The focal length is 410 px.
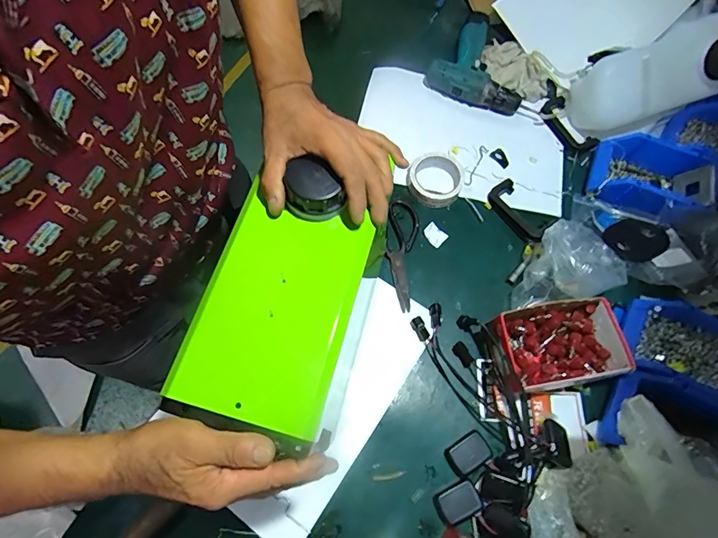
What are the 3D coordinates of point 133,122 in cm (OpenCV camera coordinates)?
(-13.7, -8.9, 24.8)

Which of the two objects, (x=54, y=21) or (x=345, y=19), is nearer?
(x=54, y=21)

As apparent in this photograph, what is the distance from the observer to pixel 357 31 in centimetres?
198.3

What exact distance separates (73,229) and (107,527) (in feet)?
1.621

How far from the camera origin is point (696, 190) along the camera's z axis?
748mm

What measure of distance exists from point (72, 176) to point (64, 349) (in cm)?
39.9

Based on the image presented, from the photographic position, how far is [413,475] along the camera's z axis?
0.581 metres

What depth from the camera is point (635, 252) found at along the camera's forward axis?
71.2 centimetres

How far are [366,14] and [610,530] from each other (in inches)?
86.53

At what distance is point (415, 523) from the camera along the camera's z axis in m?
0.557

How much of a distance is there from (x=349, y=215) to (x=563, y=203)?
1.752 feet

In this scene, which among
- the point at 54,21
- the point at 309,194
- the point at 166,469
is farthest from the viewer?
the point at 309,194

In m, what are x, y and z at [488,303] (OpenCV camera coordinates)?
(0.211, 0.056, 0.684)

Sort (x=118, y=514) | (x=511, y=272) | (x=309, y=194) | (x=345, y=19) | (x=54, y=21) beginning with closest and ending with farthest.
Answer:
(x=54, y=21), (x=309, y=194), (x=118, y=514), (x=511, y=272), (x=345, y=19)

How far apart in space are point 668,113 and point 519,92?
11.44 inches

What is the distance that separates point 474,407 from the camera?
620 millimetres

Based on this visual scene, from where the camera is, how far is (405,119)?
0.838 metres

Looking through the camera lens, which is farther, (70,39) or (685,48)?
(685,48)

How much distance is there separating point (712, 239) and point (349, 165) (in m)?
0.689

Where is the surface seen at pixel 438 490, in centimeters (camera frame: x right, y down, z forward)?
(11.1, 30.9, 57.9)

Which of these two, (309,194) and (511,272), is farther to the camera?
(511,272)

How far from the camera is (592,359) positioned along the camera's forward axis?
0.634 m

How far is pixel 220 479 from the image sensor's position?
0.317 meters
